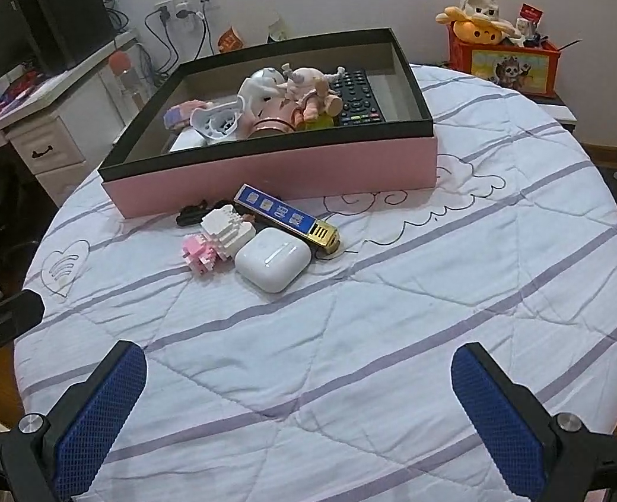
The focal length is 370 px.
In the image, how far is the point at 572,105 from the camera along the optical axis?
1075 millimetres

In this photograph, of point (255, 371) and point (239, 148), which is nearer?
point (255, 371)

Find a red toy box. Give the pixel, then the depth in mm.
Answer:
(502,63), 836 mm

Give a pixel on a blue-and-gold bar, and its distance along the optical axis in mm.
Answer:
(288, 218), 246 mm

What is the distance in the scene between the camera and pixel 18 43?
970 mm

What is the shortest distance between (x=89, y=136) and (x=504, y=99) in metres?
1.125

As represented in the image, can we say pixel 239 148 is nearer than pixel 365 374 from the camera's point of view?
No

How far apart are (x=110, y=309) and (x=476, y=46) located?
1.033 metres

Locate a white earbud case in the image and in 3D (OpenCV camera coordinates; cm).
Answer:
(272,258), at (-2.3, 0.5, 23.1)

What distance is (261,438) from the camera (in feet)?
0.557

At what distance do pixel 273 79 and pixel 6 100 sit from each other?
138.7cm

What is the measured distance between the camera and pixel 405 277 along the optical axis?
0.219 metres

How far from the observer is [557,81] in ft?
3.356

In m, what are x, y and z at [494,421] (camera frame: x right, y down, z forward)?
(0.049, 0.044, 0.079)

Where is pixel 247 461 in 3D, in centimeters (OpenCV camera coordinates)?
(-3.0, 10.7, 16.2)

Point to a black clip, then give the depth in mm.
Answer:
(192, 213), 286 mm

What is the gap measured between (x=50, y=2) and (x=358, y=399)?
4.303 ft

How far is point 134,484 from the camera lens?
157 mm

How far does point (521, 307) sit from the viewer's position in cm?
18.7

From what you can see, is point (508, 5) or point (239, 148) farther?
point (508, 5)

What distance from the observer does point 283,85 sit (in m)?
0.335
